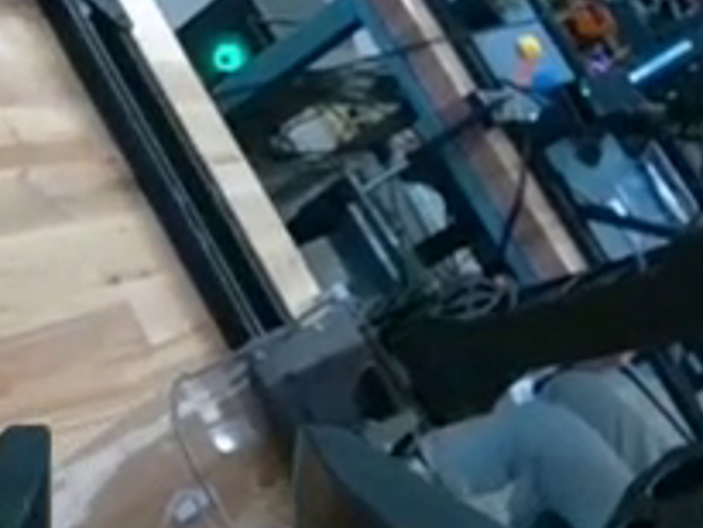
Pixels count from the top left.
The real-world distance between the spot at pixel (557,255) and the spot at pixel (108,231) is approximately 112.8 centimetres.
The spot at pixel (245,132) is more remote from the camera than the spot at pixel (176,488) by 164.8 centimetres.
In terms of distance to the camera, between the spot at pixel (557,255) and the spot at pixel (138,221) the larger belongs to the spot at pixel (557,255).
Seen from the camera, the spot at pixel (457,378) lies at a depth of 71.3 centimetres.
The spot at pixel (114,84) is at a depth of 80.8 centimetres.
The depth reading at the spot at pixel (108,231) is 72.9 centimetres.
